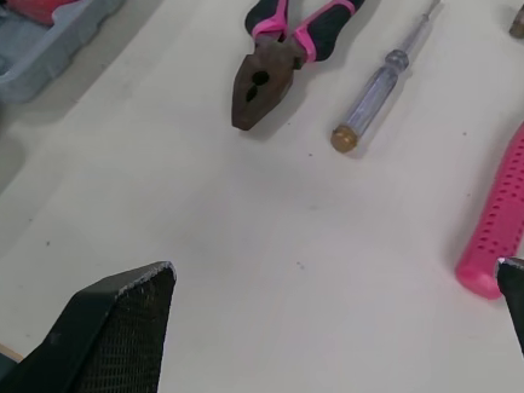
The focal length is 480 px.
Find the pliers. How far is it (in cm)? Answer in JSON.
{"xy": [265, 74], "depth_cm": 23.7}
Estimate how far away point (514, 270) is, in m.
0.095
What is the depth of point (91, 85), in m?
0.240
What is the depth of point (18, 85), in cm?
22.1
